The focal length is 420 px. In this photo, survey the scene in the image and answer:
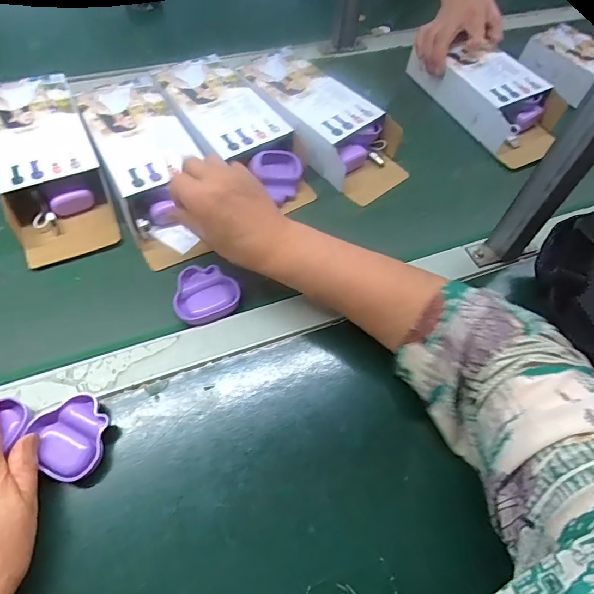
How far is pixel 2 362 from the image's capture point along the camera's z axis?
0.428 m

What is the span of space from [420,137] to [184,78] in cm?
30.6

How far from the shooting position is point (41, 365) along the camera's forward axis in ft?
1.439

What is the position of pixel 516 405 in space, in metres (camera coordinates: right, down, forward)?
(0.144, 0.071, 0.276)

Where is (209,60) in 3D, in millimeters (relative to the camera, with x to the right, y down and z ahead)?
(-113, -304, 544)

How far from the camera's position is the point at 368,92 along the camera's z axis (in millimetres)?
596

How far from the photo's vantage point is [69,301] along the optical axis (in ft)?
1.444

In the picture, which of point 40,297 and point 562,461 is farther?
point 40,297

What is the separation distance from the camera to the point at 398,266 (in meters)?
0.363

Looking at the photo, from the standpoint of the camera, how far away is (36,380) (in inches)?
14.63

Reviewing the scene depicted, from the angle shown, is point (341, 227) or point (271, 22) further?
point (271, 22)

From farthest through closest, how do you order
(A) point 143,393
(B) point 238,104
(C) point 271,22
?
(C) point 271,22
(B) point 238,104
(A) point 143,393

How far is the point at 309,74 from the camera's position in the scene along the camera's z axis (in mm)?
541

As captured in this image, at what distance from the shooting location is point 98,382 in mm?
373

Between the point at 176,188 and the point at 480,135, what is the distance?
413mm

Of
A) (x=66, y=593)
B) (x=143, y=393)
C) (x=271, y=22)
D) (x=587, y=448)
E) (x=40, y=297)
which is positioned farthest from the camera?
(x=271, y=22)

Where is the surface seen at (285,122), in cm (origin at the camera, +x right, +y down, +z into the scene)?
(-1.4, -20.4, 49.4)

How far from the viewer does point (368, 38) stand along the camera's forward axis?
664 millimetres

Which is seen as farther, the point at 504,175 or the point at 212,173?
the point at 504,175

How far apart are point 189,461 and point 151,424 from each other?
4.7 cm

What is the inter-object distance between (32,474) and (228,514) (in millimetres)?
147

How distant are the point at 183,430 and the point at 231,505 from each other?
0.073 metres

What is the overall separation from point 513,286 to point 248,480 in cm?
35.2
